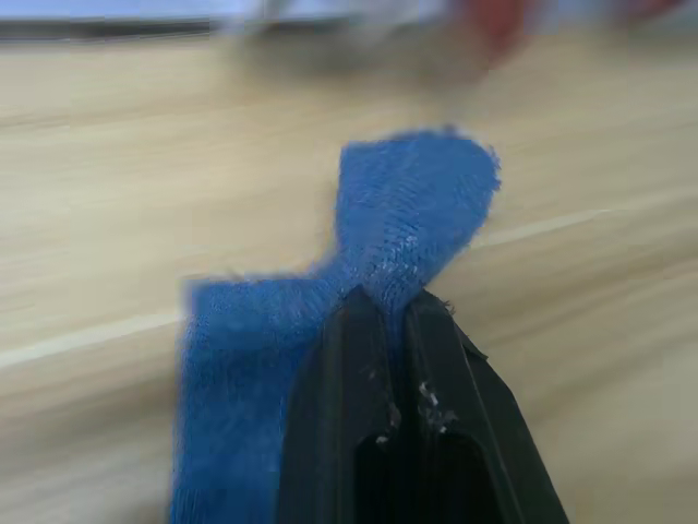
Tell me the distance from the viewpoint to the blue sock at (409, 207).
About 9.8 cm.
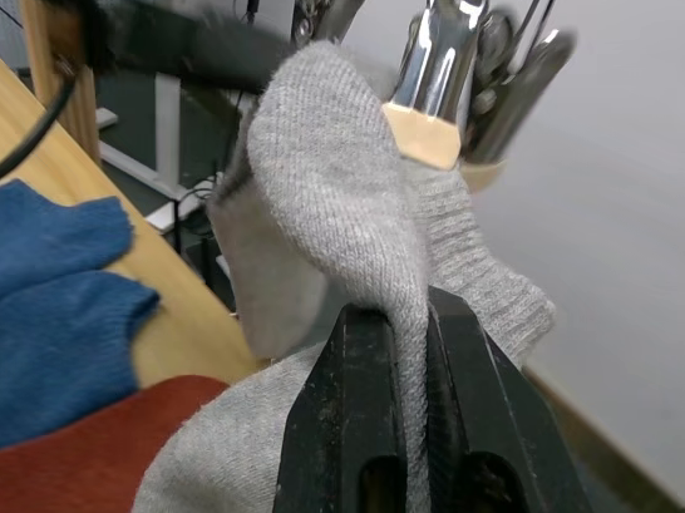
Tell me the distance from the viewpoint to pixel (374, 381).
About 6.7 cm.
